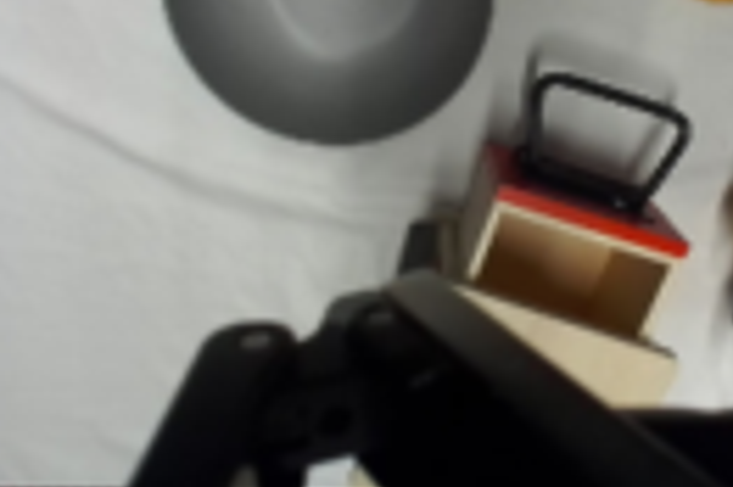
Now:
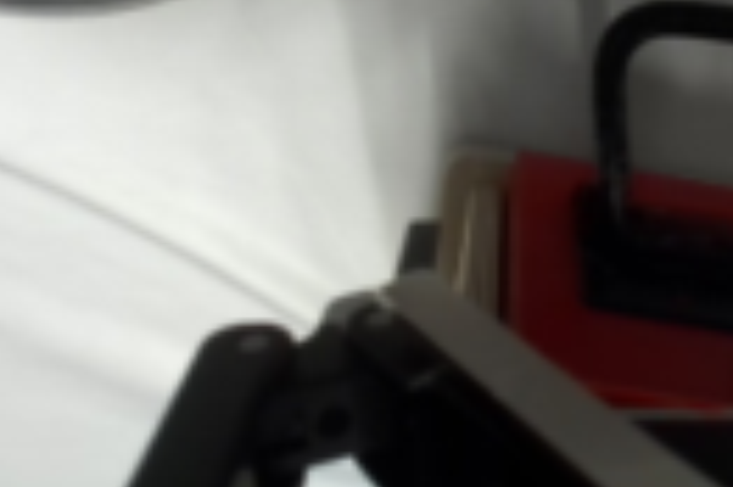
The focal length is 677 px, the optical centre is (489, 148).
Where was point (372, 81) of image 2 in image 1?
[400, 184]
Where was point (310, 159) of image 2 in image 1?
[361, 215]
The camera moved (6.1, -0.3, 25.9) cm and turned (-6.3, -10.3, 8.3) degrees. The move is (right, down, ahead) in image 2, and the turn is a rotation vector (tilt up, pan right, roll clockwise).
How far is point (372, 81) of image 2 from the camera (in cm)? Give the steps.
Match in image 1: (400, 184)
Lens distortion: small
With the camera's turn undone = (400, 184) rotated by (6.3, 10.3, -8.3) degrees = (523, 113)
Disparity in x = 523 - 372 = 151 px
Pixels from centre = 523 - 489 = 34 px
Depth = (focal length * move right - pixels from centre * move ahead) / disparity = (677 * 6.1 - 34 * 25.9) / 151 = (4129.7 - 880.6) / 151 = 3249.1 / 151 = 21.5 cm
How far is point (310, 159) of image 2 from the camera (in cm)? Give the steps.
Match in image 1: (361, 215)
Lens distortion: small
With the camera's turn undone = (361, 215) rotated by (6.3, 10.3, -8.3) degrees = (490, 149)
Disparity in x = 490 - 310 = 180 px
Pixels from centre = 490 - 489 = 1 px
Depth = (focal length * move right - pixels from centre * move ahead) / disparity = (677 * 6.1 - 1 * 25.9) / 180 = (4129.7 - 25.9) / 180 = 4103.8 / 180 = 22.8 cm
